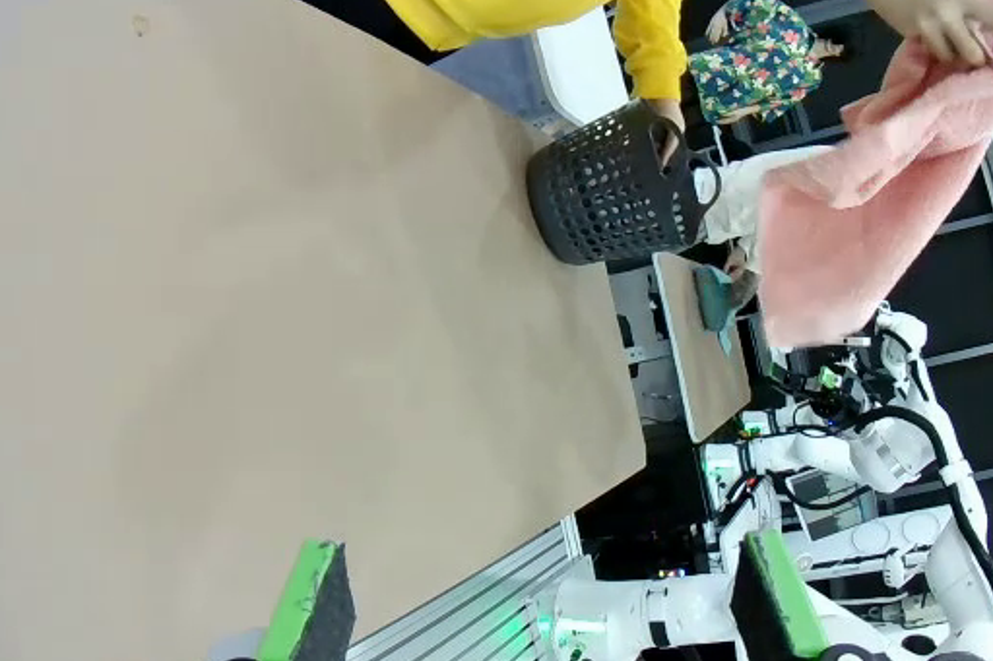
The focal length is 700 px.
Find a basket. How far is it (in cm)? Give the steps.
Position in the image: (608, 202)
Edge pixels: (591, 125), (652, 252)
Apparent size = √((652 − 591)² + (252 − 125)²) = 141 px
Actual size ≈ 20.4 cm
Depth = focal length × actual size ÷ apparent size = 700 × 20.4 ÷ 141 = 101.3 cm
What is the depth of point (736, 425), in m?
2.638
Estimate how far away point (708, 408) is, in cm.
222.9
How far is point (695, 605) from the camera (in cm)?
99.9
